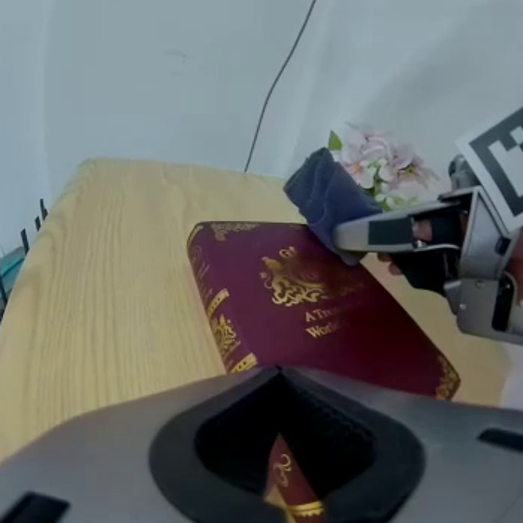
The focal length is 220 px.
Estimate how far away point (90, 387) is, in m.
0.103
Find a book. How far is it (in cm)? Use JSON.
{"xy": [307, 310], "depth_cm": 15.5}
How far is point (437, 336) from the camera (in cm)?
25.5
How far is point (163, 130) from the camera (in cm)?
49.7
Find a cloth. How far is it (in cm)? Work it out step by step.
Location: (326, 192)
Endpoints: (311, 229), (359, 184)
Span in pixels = √((359 − 311)² + (229 − 184)²) = 66 px
Physical span ≈ 6.0 cm
Distance = focal length × physical span ÷ span in pixels = 220 × 6.0 ÷ 66 = 20.0 cm
